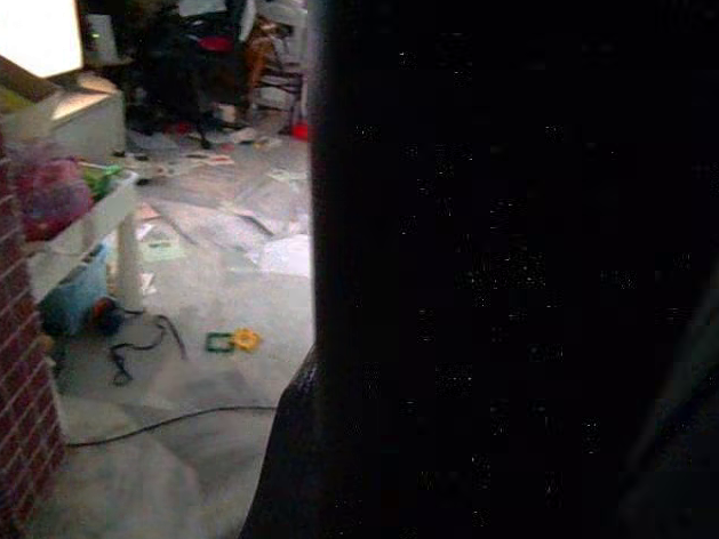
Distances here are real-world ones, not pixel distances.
How far would I have to move to get from the spot at (84, 457) to the spot at (400, 351) in a straight line? -> roughly 107.2 cm
Who is nearer to the camera, the spot at (129, 432) or the spot at (354, 230)? -> the spot at (354, 230)
Checking: how far is the spot at (153, 487) from my camera right now? -> roughly 89.5 cm
Who's closer to the camera, the spot at (234, 329) or the spot at (84, 457)? -> the spot at (84, 457)
Please determine how far apart the spot at (39, 81) and the spot at (234, 329) are. -> roughly 72.8 cm
Length of the straight line joining the spot at (129, 432) and the spot at (153, 487)? -> roughly 14.1 cm
What distance is the spot at (39, 81) from the camera at? -> roughly 100.0 cm
